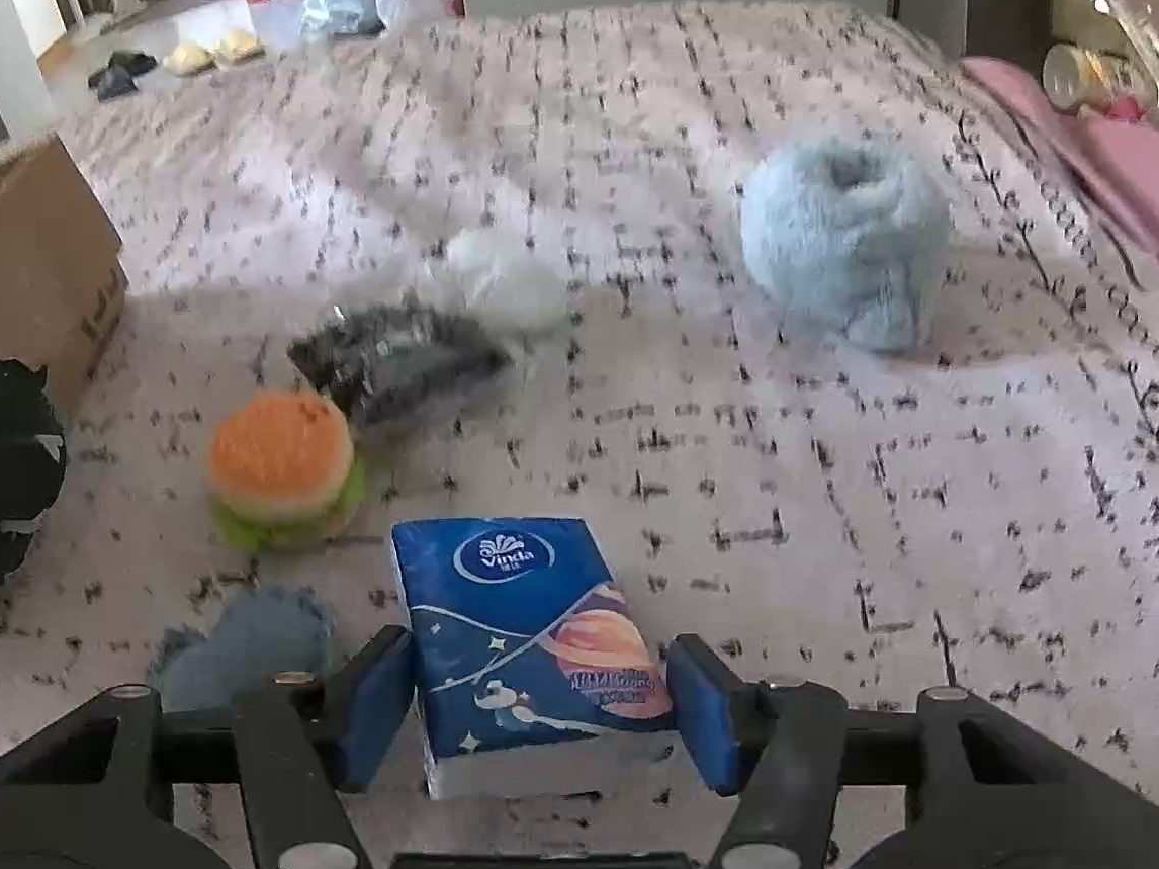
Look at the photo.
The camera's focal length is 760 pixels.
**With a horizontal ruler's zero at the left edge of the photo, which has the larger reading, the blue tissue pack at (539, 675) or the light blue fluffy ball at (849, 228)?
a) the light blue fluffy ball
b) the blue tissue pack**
a

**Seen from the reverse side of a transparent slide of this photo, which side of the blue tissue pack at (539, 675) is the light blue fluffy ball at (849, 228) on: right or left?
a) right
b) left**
b

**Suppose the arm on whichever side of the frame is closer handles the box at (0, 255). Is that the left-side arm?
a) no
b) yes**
b

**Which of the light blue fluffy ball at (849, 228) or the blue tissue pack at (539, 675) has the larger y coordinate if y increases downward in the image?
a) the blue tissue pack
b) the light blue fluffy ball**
a

